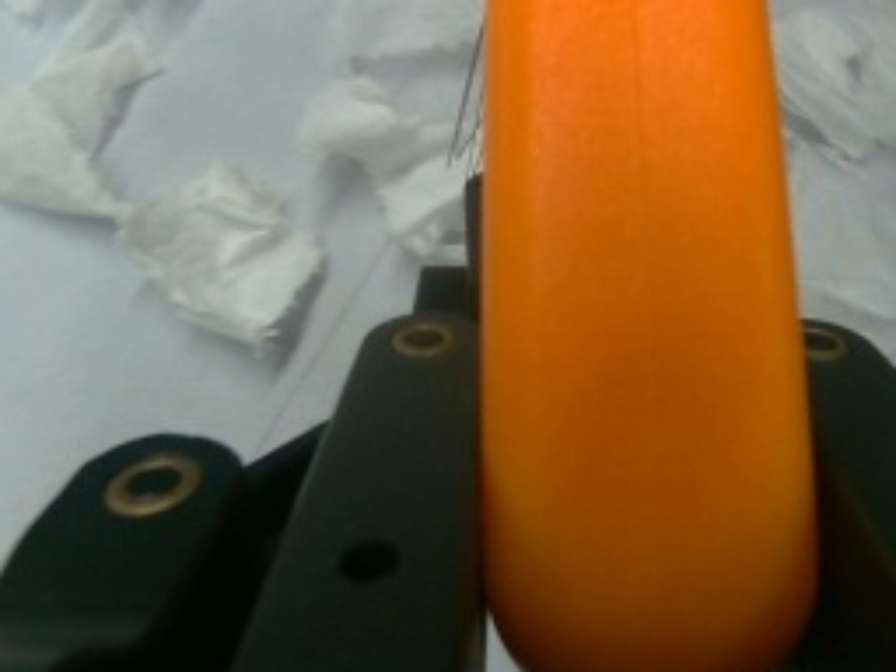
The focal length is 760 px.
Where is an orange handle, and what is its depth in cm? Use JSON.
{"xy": [652, 537], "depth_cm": 6.2}
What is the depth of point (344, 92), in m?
0.183
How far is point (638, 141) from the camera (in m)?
0.068
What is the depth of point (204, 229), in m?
0.185
